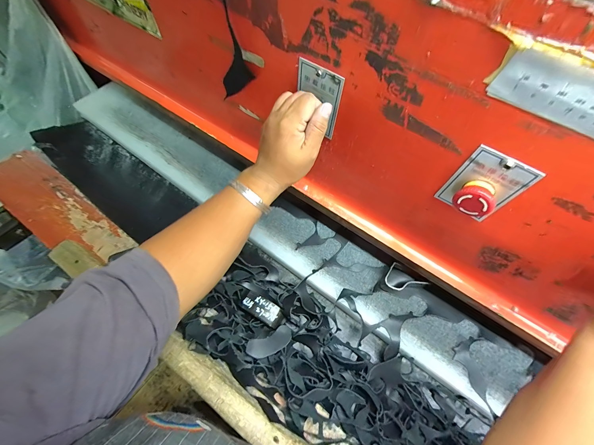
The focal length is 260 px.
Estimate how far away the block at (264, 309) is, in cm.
44.5
